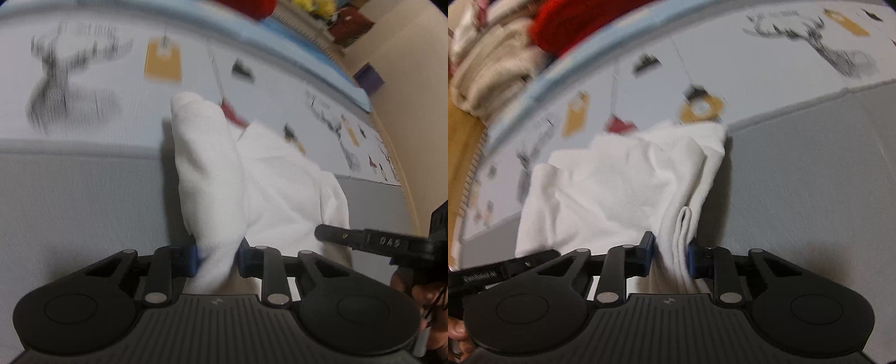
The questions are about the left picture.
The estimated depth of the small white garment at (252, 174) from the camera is 19.5 centimetres.
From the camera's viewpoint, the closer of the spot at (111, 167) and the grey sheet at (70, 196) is the grey sheet at (70, 196).
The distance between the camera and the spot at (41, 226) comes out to 13.2 centimetres.
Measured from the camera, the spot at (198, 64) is 33.0 centimetres away.
